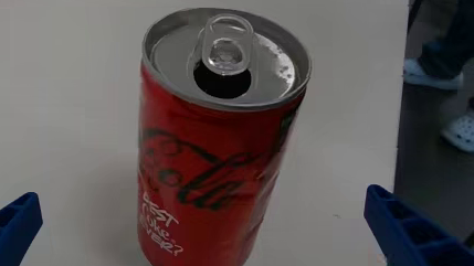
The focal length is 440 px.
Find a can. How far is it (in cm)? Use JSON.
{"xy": [219, 149], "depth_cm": 12.5}
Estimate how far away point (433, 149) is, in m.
1.479
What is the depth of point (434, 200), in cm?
130.5
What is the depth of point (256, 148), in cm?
12.8
